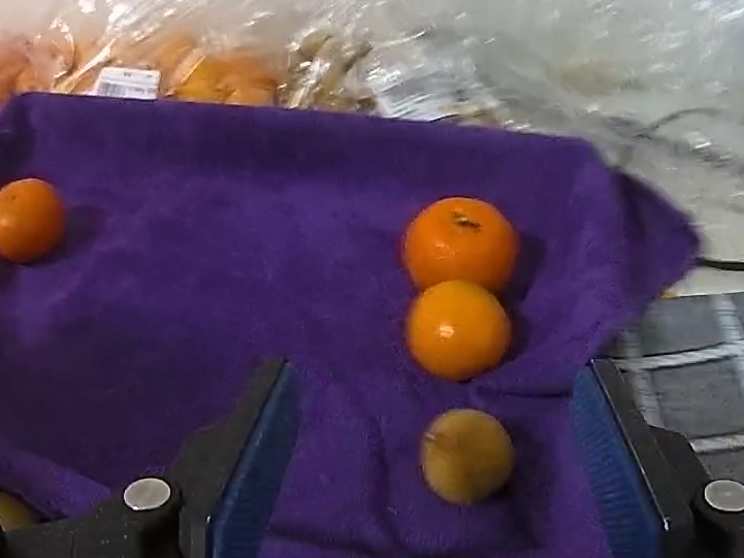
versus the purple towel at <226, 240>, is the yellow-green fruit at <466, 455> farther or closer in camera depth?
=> Closer.
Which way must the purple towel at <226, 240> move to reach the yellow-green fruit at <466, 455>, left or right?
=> Right.
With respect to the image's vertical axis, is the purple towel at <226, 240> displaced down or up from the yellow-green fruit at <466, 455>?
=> Up.
